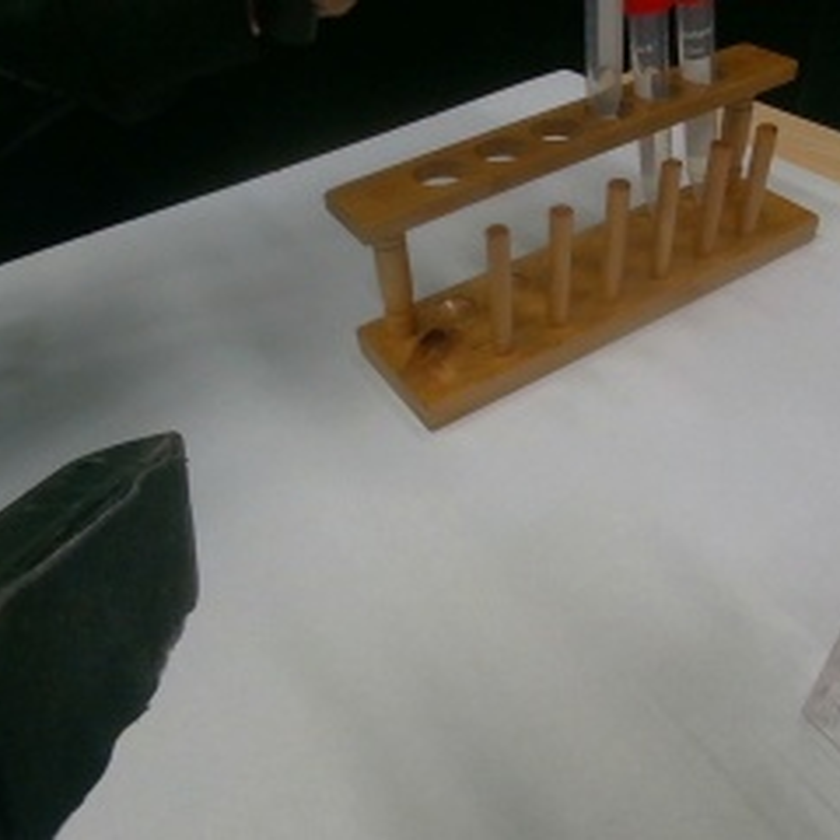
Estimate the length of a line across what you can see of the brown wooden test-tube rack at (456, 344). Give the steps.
Physical size: about 19.2 cm
Opposite edges: (387, 306), (768, 166)
Size in pixels = sqrt((768 - 387)^2 + (306 - 166)^2) = 406 px
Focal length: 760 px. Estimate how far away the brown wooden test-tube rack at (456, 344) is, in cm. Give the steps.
Distance = focal length * physical size / size in pixels = 760 * 19.2 / 406 = 35.9 cm
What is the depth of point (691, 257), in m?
0.373
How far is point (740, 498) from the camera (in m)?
0.287
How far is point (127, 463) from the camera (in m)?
0.078
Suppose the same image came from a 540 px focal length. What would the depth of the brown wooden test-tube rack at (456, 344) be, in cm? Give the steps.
Distance = focal length * physical size / size in pixels = 540 * 19.2 / 406 = 25.5 cm
